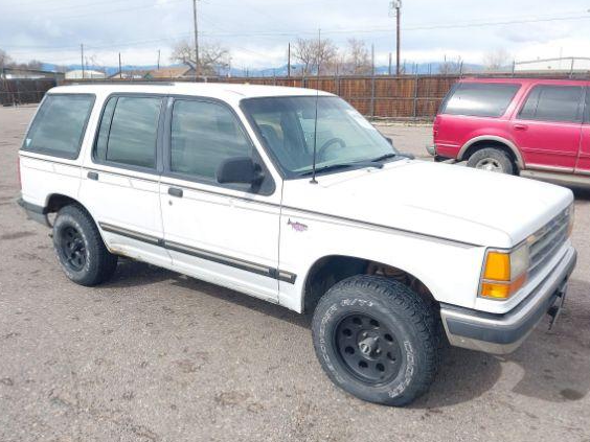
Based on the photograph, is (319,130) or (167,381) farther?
(319,130)

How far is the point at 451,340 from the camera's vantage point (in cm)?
288

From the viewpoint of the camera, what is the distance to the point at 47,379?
11.2ft

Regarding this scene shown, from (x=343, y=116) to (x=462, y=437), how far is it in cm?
260

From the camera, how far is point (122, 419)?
9.91 ft

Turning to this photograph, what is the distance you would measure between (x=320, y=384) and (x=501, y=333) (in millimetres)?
1215

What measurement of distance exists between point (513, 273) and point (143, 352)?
253 cm

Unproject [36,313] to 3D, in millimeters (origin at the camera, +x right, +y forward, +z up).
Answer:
(-2161, 4363, -776)

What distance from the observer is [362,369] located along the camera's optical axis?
326cm

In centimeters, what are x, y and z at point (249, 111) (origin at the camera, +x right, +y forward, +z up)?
(-32, 366, 77)

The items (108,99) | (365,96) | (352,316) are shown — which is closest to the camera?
(352,316)

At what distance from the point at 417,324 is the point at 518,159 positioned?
657 cm

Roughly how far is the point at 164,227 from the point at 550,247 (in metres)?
2.73

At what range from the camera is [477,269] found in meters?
2.71

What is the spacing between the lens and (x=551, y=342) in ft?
12.9

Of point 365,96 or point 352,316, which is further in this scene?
point 365,96

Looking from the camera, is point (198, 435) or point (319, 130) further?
point (319, 130)

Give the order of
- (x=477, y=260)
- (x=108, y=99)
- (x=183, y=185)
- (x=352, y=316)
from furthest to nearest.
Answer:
(x=108, y=99), (x=183, y=185), (x=352, y=316), (x=477, y=260)

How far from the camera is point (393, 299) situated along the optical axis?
2.99 meters

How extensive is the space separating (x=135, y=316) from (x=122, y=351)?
588 mm

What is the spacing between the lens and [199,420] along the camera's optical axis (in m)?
3.02

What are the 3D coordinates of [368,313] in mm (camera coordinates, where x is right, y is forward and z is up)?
(427, 3061, -540)

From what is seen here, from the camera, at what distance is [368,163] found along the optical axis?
388cm
